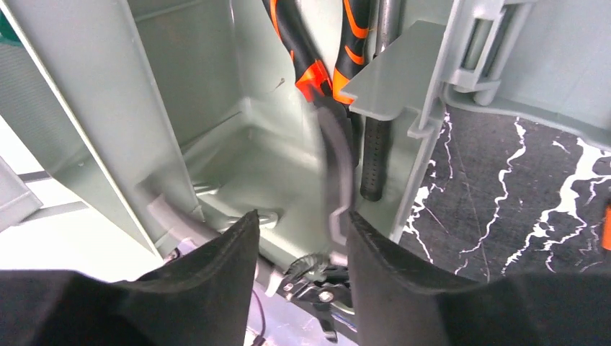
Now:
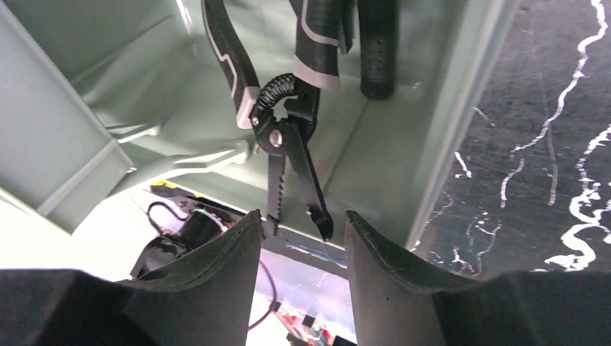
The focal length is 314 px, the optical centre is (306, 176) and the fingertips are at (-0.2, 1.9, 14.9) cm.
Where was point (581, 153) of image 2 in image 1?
[503, 264]
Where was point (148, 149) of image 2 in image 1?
[210, 205]
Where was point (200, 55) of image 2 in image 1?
[253, 138]
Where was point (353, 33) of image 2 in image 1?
[360, 155]
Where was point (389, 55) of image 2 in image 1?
[381, 175]
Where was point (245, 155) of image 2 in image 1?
[274, 223]
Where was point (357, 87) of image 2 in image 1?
[357, 189]
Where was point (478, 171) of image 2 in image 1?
[437, 260]
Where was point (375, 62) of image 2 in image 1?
[371, 176]
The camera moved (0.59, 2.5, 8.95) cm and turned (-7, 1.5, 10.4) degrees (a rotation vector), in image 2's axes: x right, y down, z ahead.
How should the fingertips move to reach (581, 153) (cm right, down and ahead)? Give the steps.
In image 1: (503, 264)
Lens distortion: small
With the camera's turn undone = (503, 264) rotated by (7, -1.5, -10.4) degrees = (497, 188)
Disparity in x = 497 − 581 = -84 px
Pixels from centre = 497 − 306 = 191 px
Depth = (focal length × move right − pixels from centre × move ahead) ÷ disparity = (314 × 0.59 − 191 × 8.95) ÷ (-84) = (185.26 − 1709.45) ÷ (-84) = -1524.19 ÷ (-84) = 18.1 cm
Right of the camera ≈ 16.2 cm
Down from the camera ≈ -1.3 cm
From the fingertips = (right, down, depth) − fingertips = (16.2, -1.3, 18.1) − (-0.2, 1.9, 14.9) = (16.4, -3.2, 3.2) cm
Between the fingers? no
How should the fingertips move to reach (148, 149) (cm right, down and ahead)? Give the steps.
In image 1: (210, 205)
Lens distortion: small
With the camera's turn undone = (210, 205) rotated by (7, -1.5, -10.4) degrees = (205, 184)
Disparity in x = 205 − 148 = 57 px
Pixels from centre = 205 − 306 = -101 px
Depth = (focal length × move right − pixels from centre × move ahead) ÷ disparity = (314 × 0.59 − (-101) × 8.95) ÷ 57 = (185.26 − (-903.95)) ÷ 57 = 1089.21 ÷ 57 = 19.1 cm
Right of the camera = (x − centre x) × depth ÷ focal length = (148 − 306) × 19.1 ÷ 314 = -9.6 cm
Down from the camera = (y − centre y) × depth ÷ focal length = (149 − 176) × 19.1 ÷ 314 = -1.6 cm
From the fingertips = (right, down, depth) − fingertips = (-9.6, -1.6, 19.1) − (-0.2, 1.9, 14.9) = (-9.4, -3.5, 4.2) cm
Between the fingers? no
